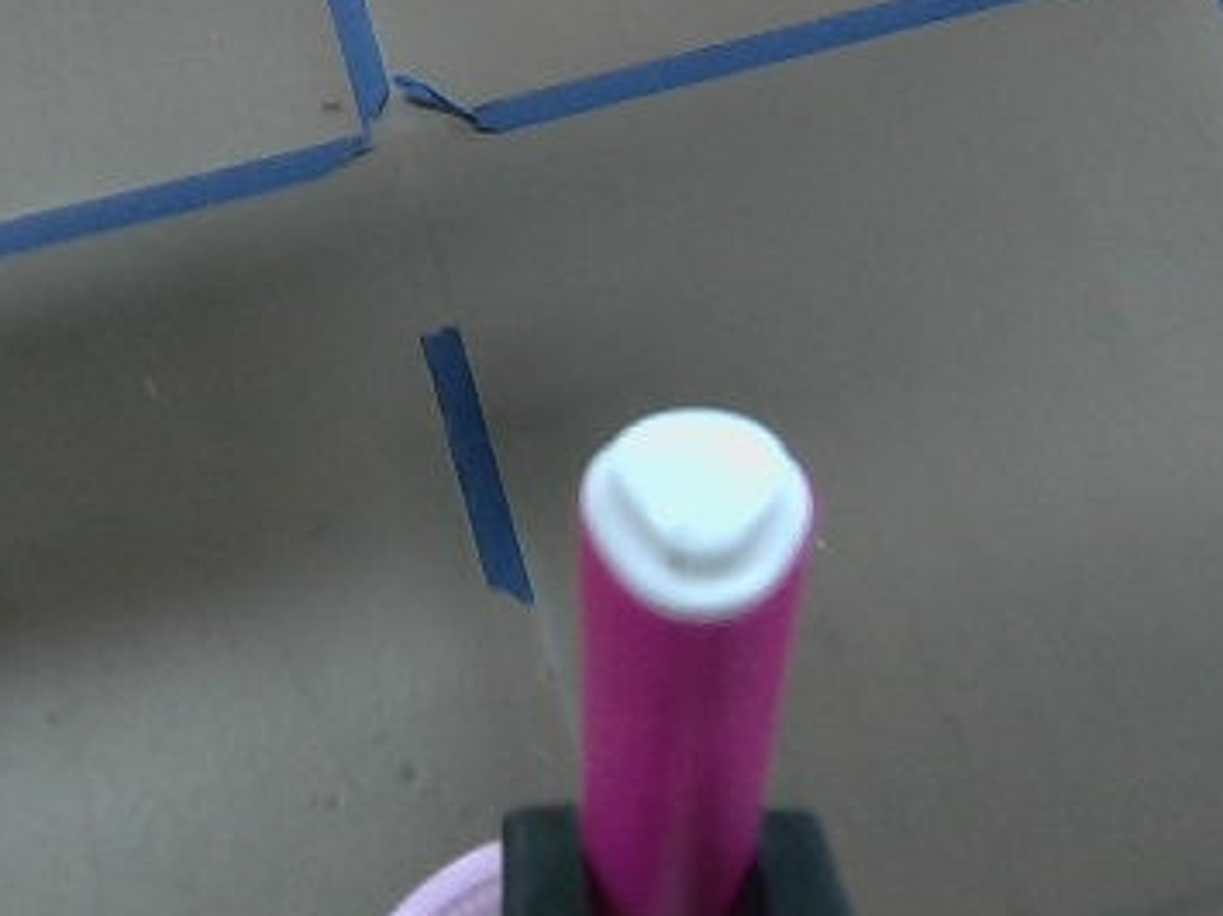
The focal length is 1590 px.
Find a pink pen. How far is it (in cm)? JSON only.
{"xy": [694, 494], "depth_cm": 10.8}
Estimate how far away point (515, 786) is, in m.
0.37
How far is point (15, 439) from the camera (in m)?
0.40
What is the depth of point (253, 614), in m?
0.38
